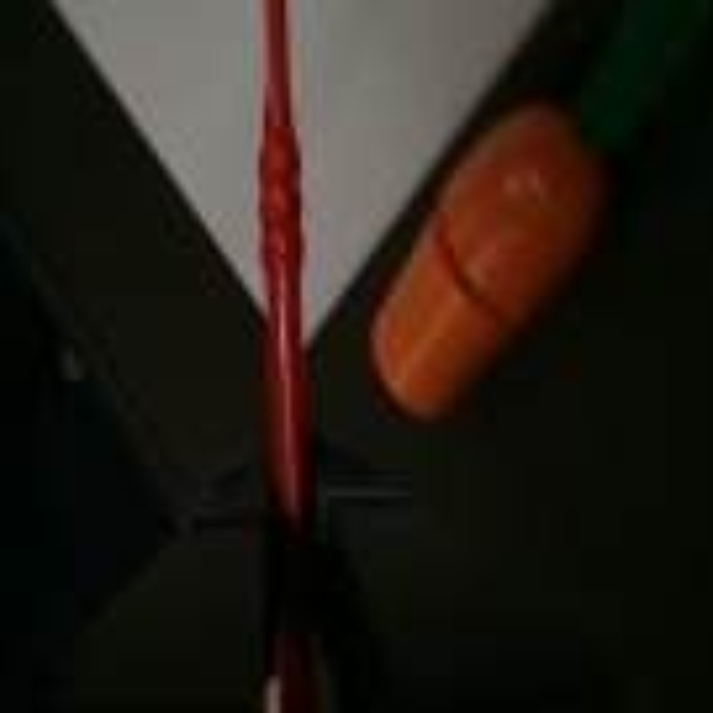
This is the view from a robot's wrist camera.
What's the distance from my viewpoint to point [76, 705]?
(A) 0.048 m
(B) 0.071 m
(B) 0.071 m

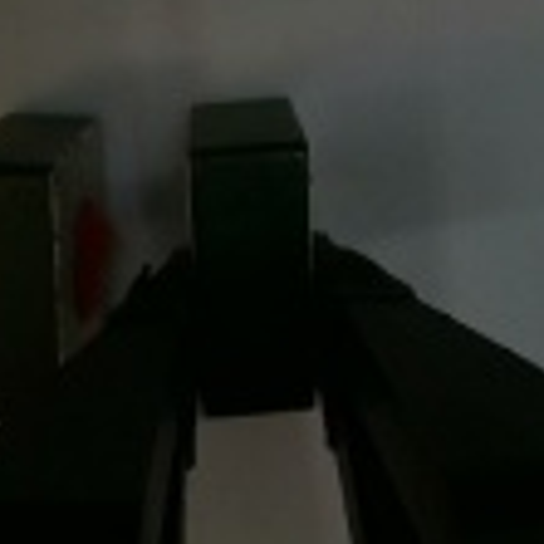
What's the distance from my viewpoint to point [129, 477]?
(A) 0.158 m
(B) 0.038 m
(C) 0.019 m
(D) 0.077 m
(D) 0.077 m

